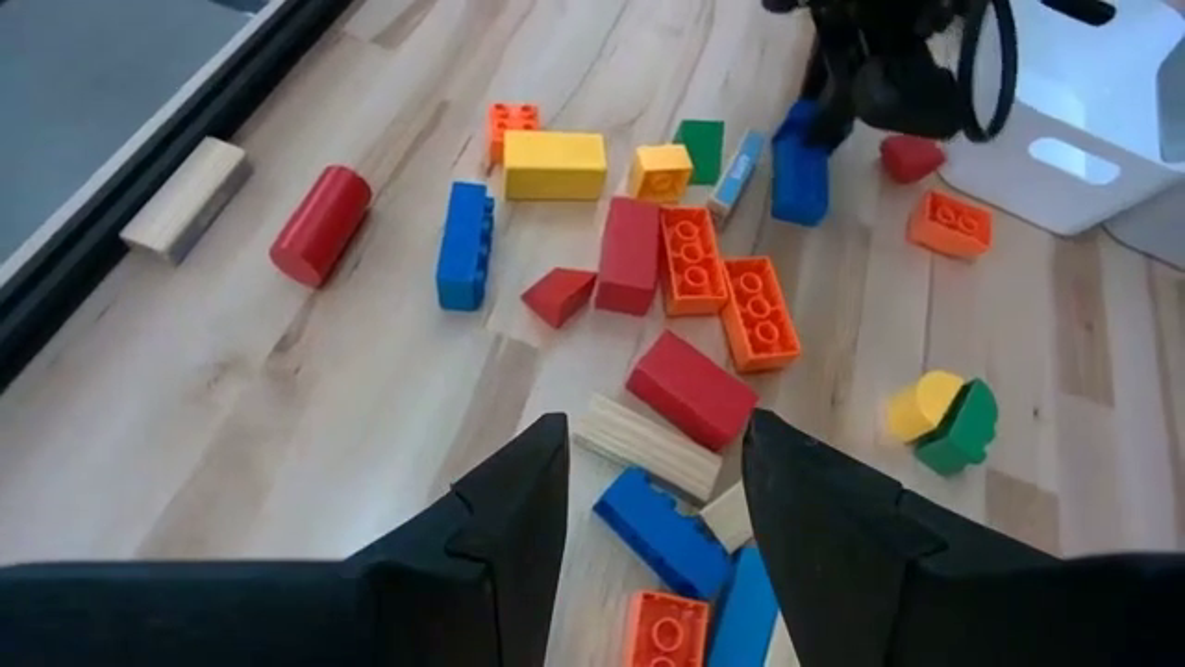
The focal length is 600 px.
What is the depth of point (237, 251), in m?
0.329
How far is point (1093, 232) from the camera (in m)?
0.457
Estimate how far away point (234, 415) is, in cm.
29.1
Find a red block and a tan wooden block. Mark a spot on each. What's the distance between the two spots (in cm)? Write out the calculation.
Red block: at (689, 390), depth ≈ 30.7 cm
Tan wooden block: at (648, 445), depth ≈ 30.5 cm
Offset across the image ≈ 3.5 cm
Depth offset = 30.7 - 30.5 = 0.2 cm
Total distance = √(offset across the image² + depth offset²) = √(3.5² + 0.2²) = 3.5 cm
